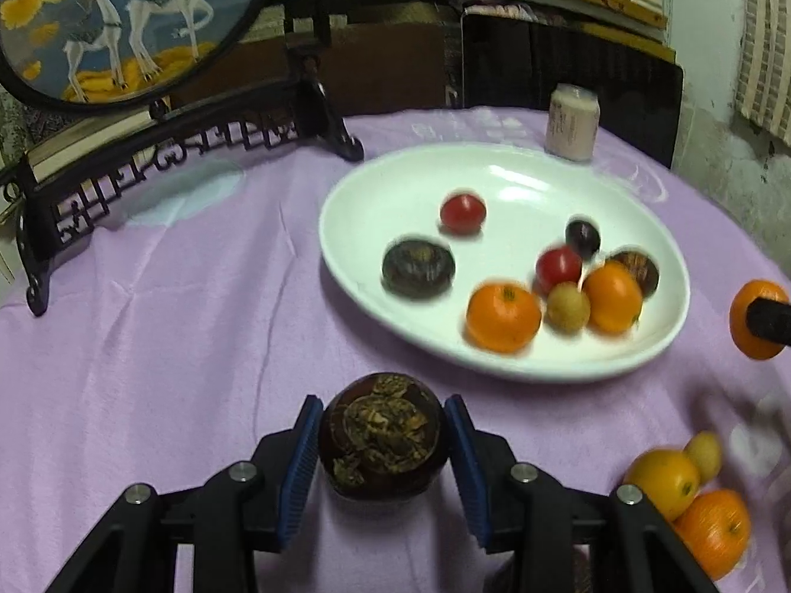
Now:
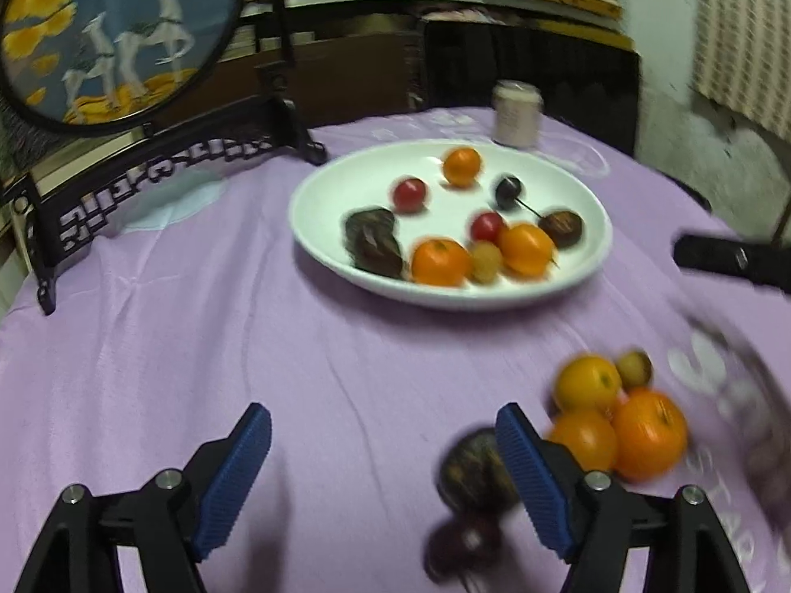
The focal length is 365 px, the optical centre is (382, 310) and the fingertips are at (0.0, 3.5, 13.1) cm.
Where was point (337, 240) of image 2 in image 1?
[375, 270]
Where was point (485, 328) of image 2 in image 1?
[551, 400]
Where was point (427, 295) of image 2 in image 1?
[486, 362]
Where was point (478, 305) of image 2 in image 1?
[547, 378]
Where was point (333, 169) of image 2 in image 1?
[372, 172]
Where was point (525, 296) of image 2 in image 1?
[601, 372]
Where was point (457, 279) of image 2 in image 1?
[526, 341]
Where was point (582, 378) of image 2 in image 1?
[661, 482]
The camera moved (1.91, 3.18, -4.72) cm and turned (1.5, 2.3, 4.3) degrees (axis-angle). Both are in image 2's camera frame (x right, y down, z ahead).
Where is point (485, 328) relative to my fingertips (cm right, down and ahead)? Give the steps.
Match in image 1: (551, 400)
Lens distortion: too large to triangulate
Depth by eye ≈ 21.5 cm
Right of the camera ≈ 6.3 cm
Down from the camera ≈ 1.1 cm
Offset = (right, down, depth) - fingertips = (6.3, 1.1, 21.5) - (0.0, 3.5, 13.1) = (6.3, -2.4, 8.4) cm
Between the fingers? no
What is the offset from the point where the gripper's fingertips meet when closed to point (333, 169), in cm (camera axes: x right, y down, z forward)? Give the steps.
Match in image 1: (372, 172)
Lens distortion: too large to triangulate
Depth by eye ≈ 32.5 cm
Right of the camera ≈ -4.6 cm
Down from the camera ≈ -13.3 cm
Offset = (right, down, depth) - fingertips = (-4.6, -13.3, 32.5) - (0.0, 3.5, 13.1) = (-4.6, -16.8, 19.4) cm
Between the fingers? no
